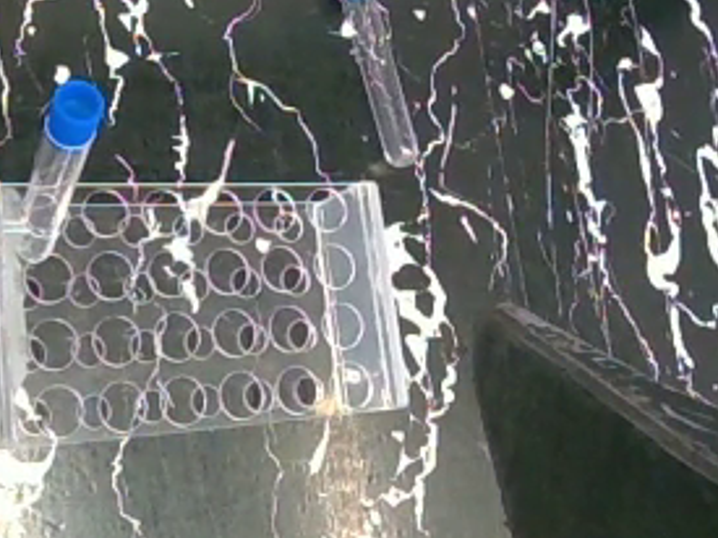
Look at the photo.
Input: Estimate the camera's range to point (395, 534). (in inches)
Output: The depth is 14.3in.
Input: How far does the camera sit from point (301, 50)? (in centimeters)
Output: 38.1cm, roughly.
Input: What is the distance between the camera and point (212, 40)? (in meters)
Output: I'd say 0.363m.
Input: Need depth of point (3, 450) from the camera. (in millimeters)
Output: Somewhere near 298mm.
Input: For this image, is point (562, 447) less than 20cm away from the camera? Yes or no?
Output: yes
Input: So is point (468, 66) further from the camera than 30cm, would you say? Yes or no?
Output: yes
